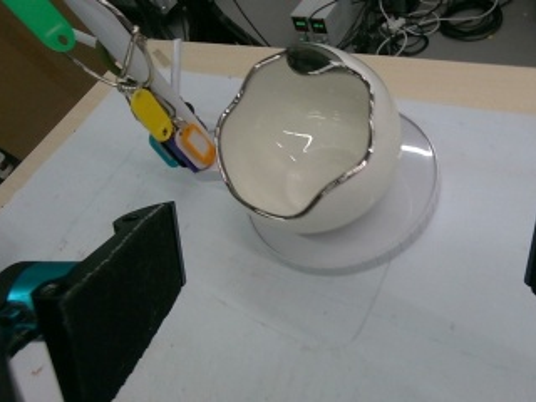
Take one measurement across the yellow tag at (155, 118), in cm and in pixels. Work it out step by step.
Actual size: about 4.4 cm
Edge pixels: (135, 94), (170, 136)
Apparent size = sqrt((170 - 135)^2 + (136 - 94)^2) = 55 px
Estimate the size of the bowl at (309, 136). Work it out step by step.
Actual size: about 12.2 cm
Edge pixels: (259, 220), (363, 62)
Apparent size = sqrt((363 - 259)^2 + (220 - 62)^2) = 189 px
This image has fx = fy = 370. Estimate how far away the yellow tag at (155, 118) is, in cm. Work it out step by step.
Depth = focal length * actual size / apparent size = 370 * 4.4 / 55 = 29.6 cm
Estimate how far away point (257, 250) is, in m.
0.310
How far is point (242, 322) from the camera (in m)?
0.280
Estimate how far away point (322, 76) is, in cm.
25.1
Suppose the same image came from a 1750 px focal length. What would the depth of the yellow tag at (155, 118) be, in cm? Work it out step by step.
Depth = focal length * actual size / apparent size = 1750 * 4.4 / 55 = 140.0 cm
